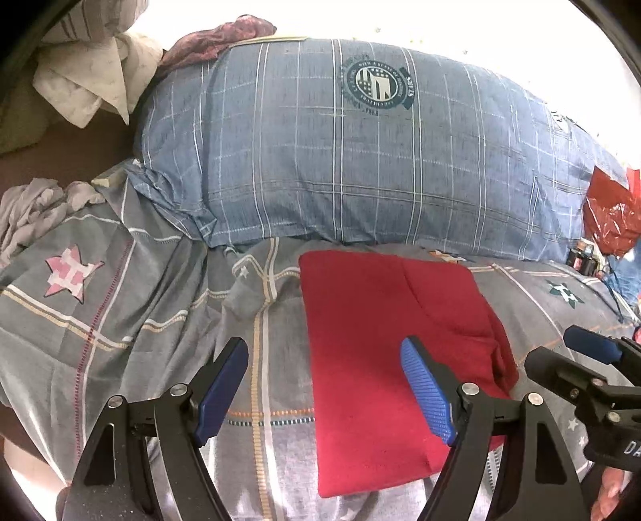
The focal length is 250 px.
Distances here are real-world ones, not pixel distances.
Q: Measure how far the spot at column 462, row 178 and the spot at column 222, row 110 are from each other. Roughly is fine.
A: 61 centimeters
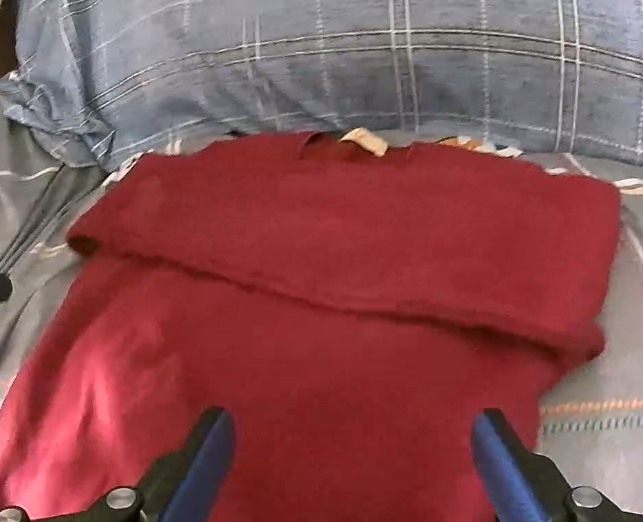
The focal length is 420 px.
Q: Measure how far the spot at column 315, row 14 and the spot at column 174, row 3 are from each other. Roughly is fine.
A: 18 centimeters
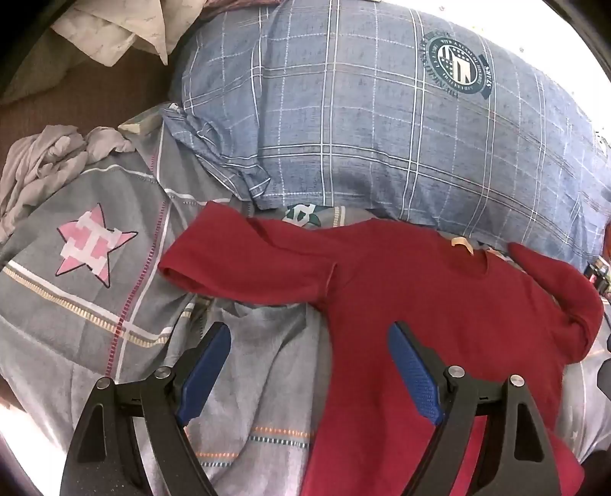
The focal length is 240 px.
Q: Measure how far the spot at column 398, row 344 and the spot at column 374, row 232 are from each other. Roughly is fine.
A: 24 centimeters
